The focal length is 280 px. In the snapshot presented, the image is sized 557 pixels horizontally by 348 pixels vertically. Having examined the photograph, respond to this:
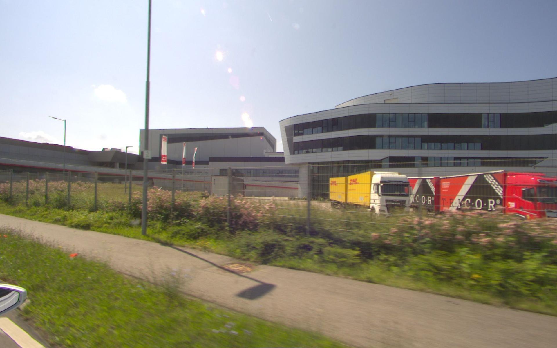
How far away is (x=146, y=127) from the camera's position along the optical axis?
341 inches

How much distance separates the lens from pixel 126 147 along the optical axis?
2737 cm

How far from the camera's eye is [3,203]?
1653 centimetres

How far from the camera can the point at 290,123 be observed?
67807mm

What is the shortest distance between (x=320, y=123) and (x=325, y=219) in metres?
57.2

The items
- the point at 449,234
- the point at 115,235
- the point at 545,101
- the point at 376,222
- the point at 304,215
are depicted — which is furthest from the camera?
the point at 545,101

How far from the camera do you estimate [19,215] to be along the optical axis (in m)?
13.3

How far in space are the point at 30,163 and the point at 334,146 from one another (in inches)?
2796

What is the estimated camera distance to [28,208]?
1511 centimetres

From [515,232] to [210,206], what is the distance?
23.6 ft

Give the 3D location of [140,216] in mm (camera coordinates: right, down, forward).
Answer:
(-4996, 1303, 10317)

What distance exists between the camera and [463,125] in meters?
54.1

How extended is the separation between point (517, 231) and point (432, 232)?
1267mm

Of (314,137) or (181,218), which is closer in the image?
(181,218)

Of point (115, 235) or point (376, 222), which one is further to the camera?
point (115, 235)

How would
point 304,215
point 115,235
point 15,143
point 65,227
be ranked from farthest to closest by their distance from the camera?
point 15,143 > point 65,227 > point 115,235 > point 304,215

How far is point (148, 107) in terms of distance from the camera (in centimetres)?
871

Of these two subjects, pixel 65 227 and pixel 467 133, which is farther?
pixel 467 133

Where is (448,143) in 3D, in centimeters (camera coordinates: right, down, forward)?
(3235, -662, 5431)

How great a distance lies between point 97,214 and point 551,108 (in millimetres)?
70698

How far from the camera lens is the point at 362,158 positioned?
55.9 metres

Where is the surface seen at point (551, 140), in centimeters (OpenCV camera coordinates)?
(4932, -674, 5148)

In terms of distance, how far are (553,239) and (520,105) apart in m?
64.3
